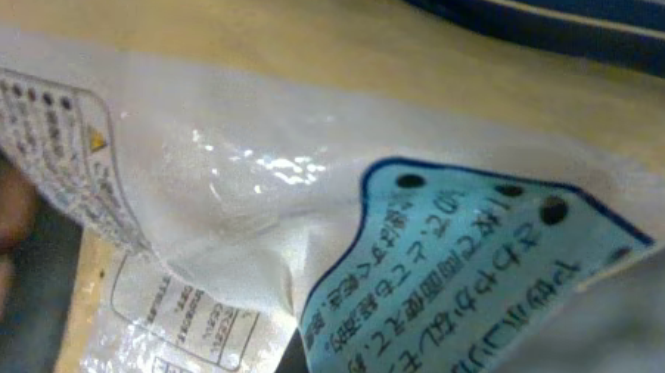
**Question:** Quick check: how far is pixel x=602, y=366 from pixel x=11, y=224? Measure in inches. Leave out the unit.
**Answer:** 8.0

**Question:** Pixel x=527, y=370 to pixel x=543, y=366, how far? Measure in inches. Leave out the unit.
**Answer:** 0.2

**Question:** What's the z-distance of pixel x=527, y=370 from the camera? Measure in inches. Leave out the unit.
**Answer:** 6.3

